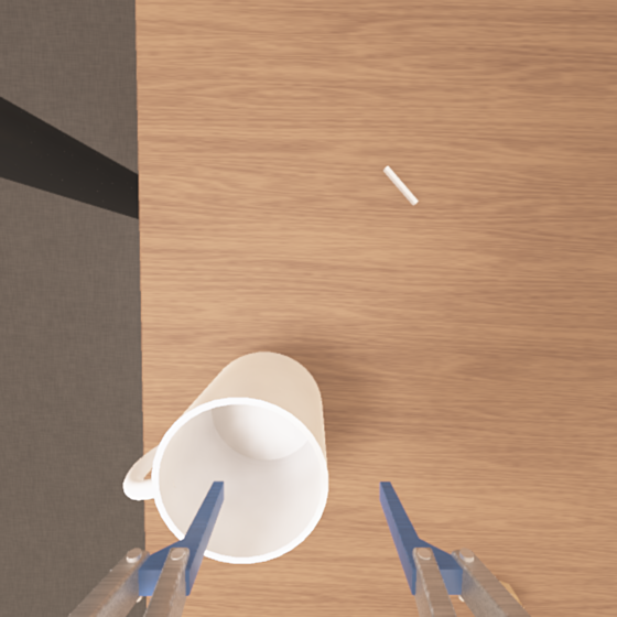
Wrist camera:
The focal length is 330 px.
- In this image, is the mug at (245, 459) over 10 cm away from the camera?
- Yes.
- How far is the spot at pixel (478, 425) from where the picture was taken? Reply in plain English.
- Estimated at 26.8 cm.
- Farther one, the spot at pixel (333, 439) or the spot at pixel (9, 476)? Reply in plain English.
- I think the spot at pixel (9, 476).
